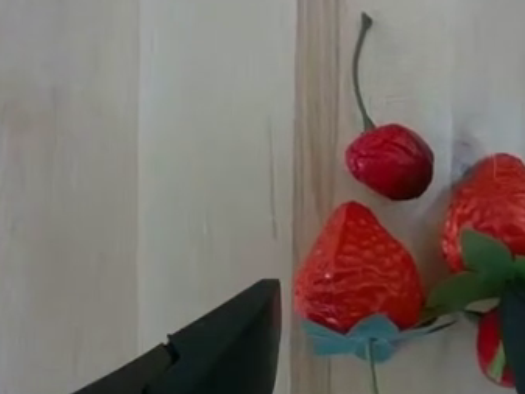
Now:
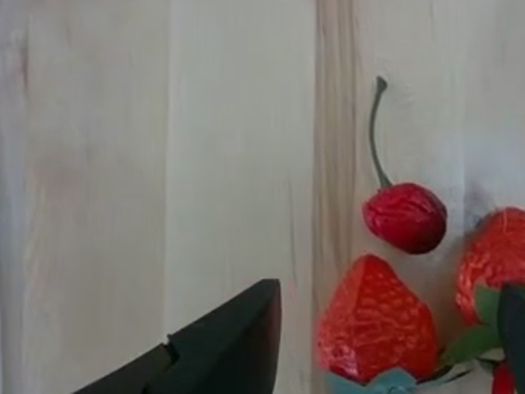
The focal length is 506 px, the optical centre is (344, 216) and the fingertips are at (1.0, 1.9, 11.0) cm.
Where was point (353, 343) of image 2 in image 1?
[333, 290]
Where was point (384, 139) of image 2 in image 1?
[368, 80]
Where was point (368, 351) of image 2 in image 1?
[348, 298]
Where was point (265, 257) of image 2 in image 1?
[244, 207]
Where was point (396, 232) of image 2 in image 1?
[379, 176]
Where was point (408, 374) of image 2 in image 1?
[390, 321]
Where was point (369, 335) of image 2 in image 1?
[350, 282]
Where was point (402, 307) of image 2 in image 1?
[385, 253]
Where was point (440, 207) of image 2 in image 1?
[426, 150]
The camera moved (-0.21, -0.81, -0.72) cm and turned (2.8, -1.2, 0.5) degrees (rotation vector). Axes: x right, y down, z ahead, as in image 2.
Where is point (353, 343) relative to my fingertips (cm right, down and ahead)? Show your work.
Match in image 1: (333, 290)
Lens distortion: small
Corrected for the turn = (333, 290) rotated by (-2.8, 1.2, -0.5) degrees = (344, 315)
Disparity in y = 315 − 343 = -28 px
Pixels from centre = 315 − 216 = 99 px
Depth = (focal length × move down − pixels from centre × move ahead) / disparity = (506 × (-0.81) − 99 × (-0.72)) / (-28) = (-409.86 − (-71.28)) / (-28) = -338.58 / (-28) = 12.1 cm
Right of the camera = (x − centre x) × depth / focal length = (353 − 344) × 12.1 / 506 = 0.2 cm
Down from the camera = (y − centre y) × depth / focal length = (343 − 216) × 12.1 / 506 = 3.0 cm
Offset = (right, down, depth) − fingertips = (0.2, 3.0, 12.1) − (1.0, 1.9, 11.0) = (-0.8, 1.1, 1.1) cm
Would the fingertips close on that exact spot? maybe
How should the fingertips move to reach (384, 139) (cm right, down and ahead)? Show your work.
Match in image 1: (368, 80)
Lens distortion: small
Corrected for the turn = (368, 80) rotated by (-2.8, 1.2, -0.5) degrees = (377, 106)
Disparity in y = 106 − 139 = -33 px
Pixels from centre = 106 − 216 = -110 px
Depth = (focal length × move down − pixels from centre × move ahead) / disparity = (506 × (-0.81) − (-110) × (-0.72)) / (-33) = (-409.86 − 79.2) / (-33) = -489.06 / (-33) = 14.8 cm
Right of the camera = (x − centre x) × depth / focal length = (384 − 344) × 14.8 / 506 = 1.2 cm
Down from the camera = (y − centre y) × depth / focal length = (139 − 216) × 14.8 / 506 = -2.3 cm
Offset = (right, down, depth) − fingertips = (1.2, -2.3, 14.8) − (1.0, 1.9, 11.0) = (0.2, -4.2, 3.8) cm
Would the fingertips close on that exact spot? no
